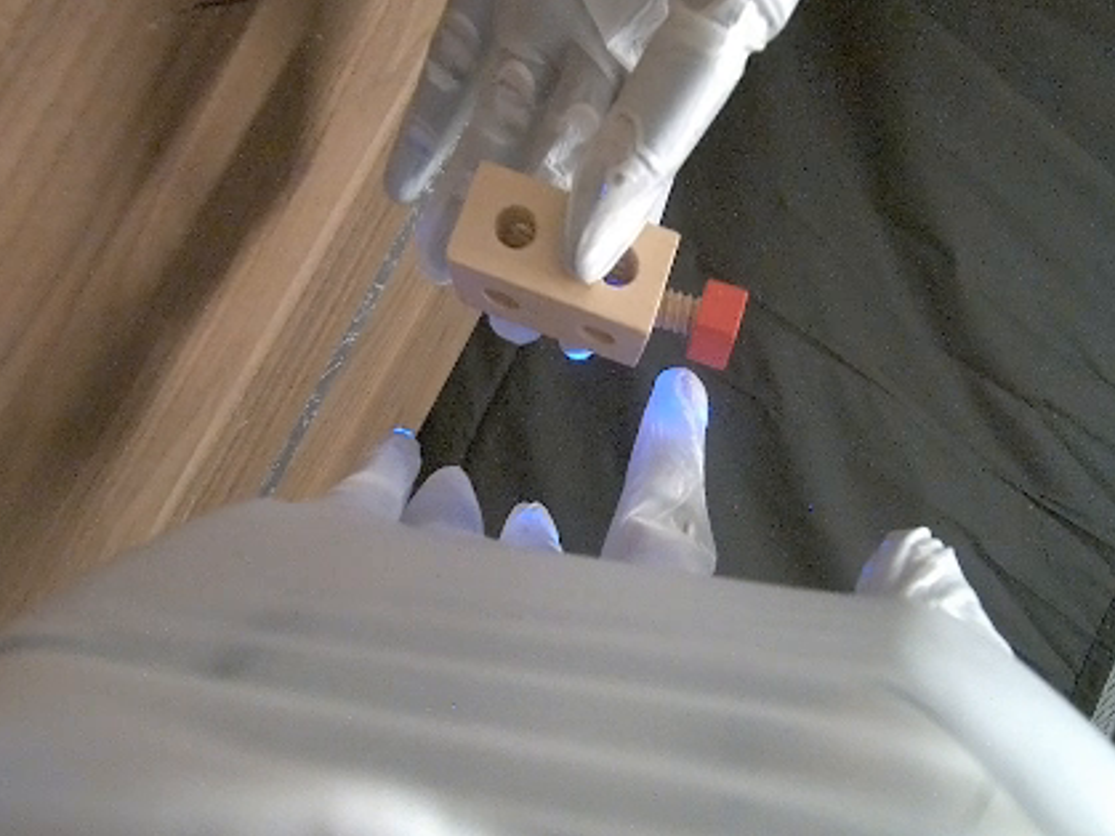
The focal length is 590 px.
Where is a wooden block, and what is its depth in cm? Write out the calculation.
Location: (517, 283)
Edge pixels: (458, 226), (659, 303)
Apparent size = √((659 - 458)² + (303 - 226)²) = 215 px
True size ≈ 6.7 cm
Distance from the camera = focal length · true size / apparent size = 590 · 6.7 / 215 = 18.4 cm
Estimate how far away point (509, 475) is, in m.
0.642
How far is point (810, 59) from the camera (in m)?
0.702
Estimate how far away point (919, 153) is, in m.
0.707
